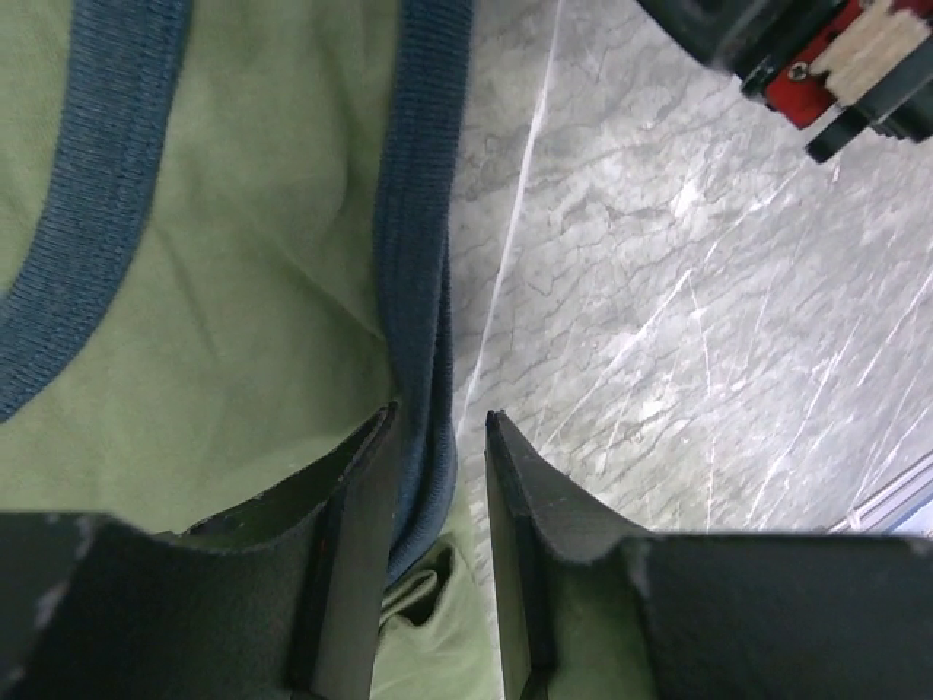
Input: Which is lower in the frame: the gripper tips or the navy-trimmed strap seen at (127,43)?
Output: The gripper tips
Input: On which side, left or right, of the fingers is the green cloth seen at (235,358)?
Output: Left
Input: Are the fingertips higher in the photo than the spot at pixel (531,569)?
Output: Yes
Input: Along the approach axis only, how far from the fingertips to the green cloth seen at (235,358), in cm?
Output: About 0.5 cm
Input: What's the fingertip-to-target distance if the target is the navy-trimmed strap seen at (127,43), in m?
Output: About 0.104 m
